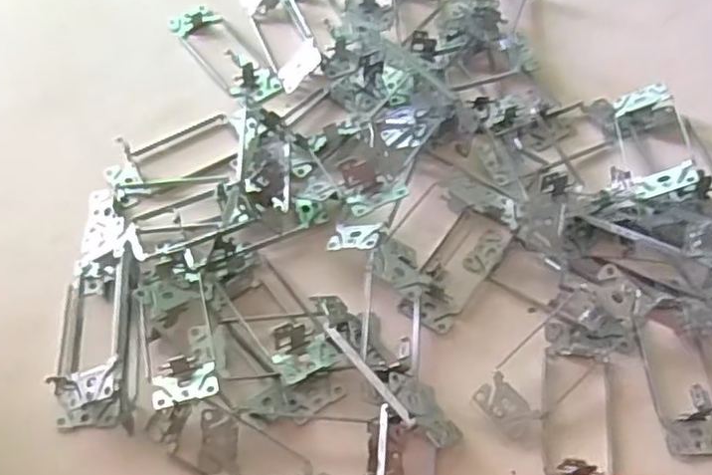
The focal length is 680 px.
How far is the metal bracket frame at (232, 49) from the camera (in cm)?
48.1
